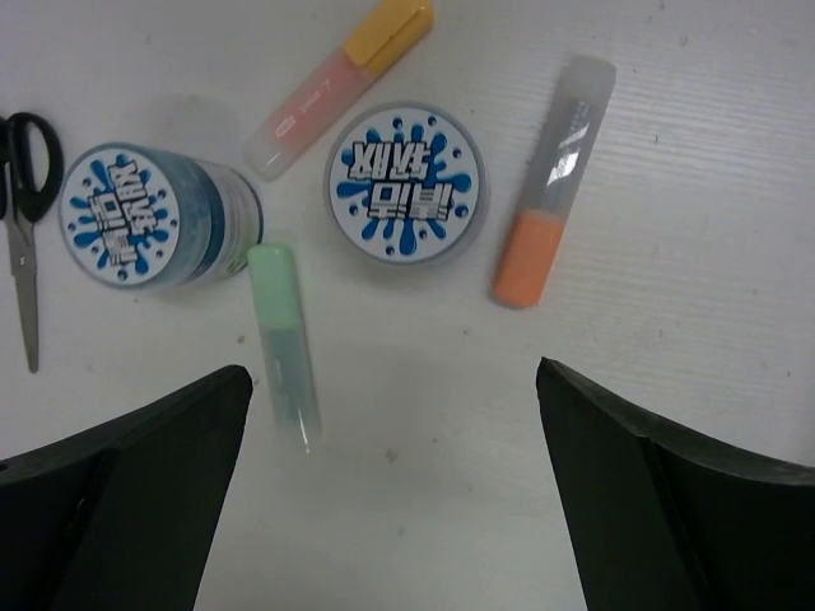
1. What horizontal direction, left or right, takes the pink-orange marker at column 334, row 83 to the orange marker at column 554, row 185 in this picture?
right
2. Taking the green marker at column 283, row 336 as reference, does the orange marker at column 554, row 185 lie to the right or left of it in the picture?
right
3. Does 25 cm of forward motion undershoot the orange marker at column 554, row 185, in terms of where the gripper's fingertips end up? True or false?
false
